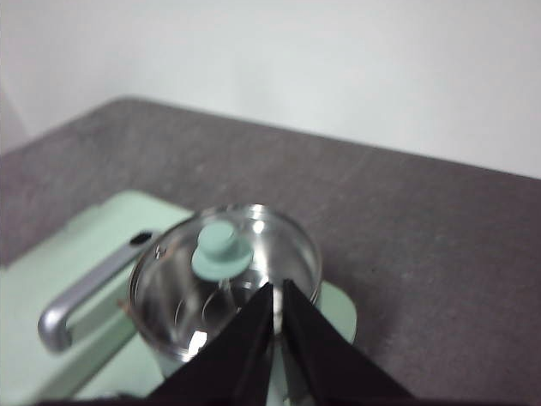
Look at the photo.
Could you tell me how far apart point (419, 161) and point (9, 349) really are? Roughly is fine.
My estimate is 0.62 metres.

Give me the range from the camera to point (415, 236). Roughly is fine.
The depth is 0.53 metres.

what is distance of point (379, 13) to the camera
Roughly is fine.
Close to 0.58 metres.

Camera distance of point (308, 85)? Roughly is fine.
Its depth is about 0.73 metres.

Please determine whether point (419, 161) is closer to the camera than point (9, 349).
No.

